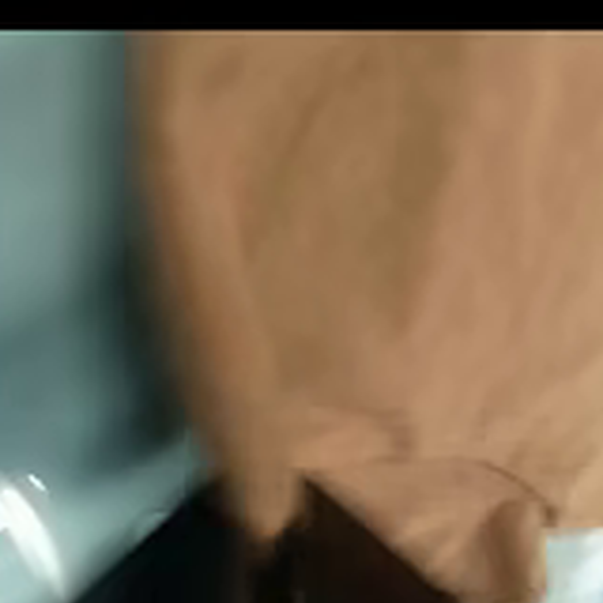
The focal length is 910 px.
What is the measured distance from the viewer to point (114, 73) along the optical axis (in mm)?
136

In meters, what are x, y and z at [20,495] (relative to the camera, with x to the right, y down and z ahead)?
(-0.049, 0.034, 0.157)

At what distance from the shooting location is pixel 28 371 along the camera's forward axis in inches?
5.77

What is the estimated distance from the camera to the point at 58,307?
146 mm

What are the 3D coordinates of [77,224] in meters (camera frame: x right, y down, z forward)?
(-0.035, -0.012, 0.141)

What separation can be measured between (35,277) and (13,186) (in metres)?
0.016

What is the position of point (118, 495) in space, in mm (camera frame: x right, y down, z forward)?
(-36, 38, 175)

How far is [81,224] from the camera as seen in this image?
5.59 inches

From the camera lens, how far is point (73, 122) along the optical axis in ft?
0.439

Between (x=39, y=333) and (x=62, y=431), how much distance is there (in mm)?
22

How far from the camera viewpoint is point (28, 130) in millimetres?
129

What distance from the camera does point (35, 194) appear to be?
0.439 feet

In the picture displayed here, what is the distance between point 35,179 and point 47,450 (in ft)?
0.165

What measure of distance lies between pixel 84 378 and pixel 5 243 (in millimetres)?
32

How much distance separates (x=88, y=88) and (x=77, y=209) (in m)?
0.018

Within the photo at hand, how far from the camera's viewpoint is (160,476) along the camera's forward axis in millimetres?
181

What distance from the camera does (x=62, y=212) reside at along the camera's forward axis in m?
0.139

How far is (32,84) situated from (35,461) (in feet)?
0.215
